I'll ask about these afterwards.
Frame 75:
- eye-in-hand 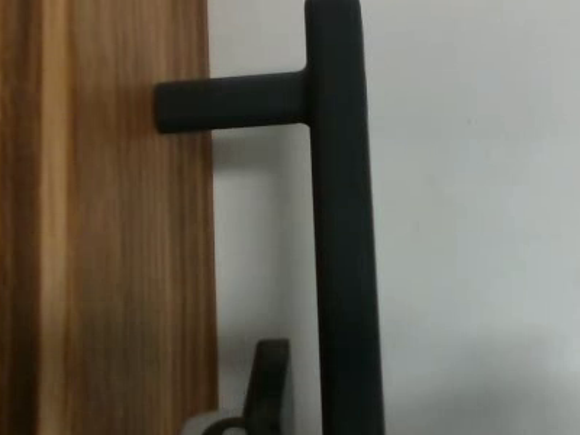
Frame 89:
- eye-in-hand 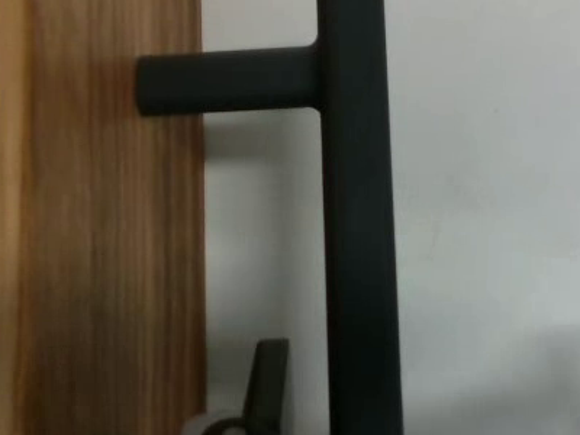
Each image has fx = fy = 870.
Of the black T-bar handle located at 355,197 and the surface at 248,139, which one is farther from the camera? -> the surface at 248,139
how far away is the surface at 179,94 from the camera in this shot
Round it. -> approx. 0.19 meters
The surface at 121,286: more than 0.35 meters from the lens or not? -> no
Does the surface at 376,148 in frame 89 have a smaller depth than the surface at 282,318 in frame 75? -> yes
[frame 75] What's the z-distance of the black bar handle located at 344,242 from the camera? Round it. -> approx. 0.21 meters
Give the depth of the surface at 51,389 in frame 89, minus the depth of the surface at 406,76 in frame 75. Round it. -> -0.15 meters
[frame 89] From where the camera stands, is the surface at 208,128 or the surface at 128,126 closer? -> the surface at 128,126
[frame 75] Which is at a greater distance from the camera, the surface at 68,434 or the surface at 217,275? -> the surface at 217,275
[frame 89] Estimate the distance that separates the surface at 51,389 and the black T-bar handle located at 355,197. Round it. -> approx. 0.07 meters
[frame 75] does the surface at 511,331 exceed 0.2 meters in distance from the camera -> yes
